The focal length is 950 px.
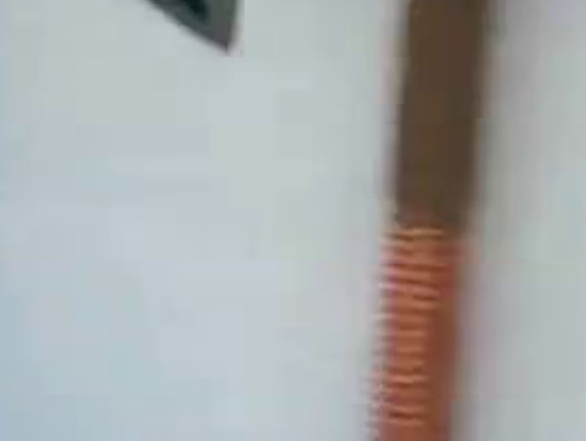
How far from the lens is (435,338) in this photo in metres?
0.207

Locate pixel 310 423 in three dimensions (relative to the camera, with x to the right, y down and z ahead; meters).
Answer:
(0.004, 0.046, 0.217)

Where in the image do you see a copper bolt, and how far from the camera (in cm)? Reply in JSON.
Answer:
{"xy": [435, 140], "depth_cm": 20.7}

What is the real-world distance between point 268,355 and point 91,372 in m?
0.042

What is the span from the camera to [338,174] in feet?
0.708

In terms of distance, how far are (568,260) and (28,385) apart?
0.127 metres

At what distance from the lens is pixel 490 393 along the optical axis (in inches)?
8.36

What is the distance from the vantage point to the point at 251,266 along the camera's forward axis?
0.218m

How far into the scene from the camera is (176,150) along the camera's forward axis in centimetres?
22.0

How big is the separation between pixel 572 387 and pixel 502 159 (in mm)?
52

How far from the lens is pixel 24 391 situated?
22.5 centimetres

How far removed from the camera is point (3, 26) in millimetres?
223

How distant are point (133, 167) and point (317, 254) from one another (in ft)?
0.155

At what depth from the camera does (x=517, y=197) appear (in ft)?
0.692

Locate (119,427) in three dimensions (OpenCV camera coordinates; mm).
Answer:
(-40, 48, 222)
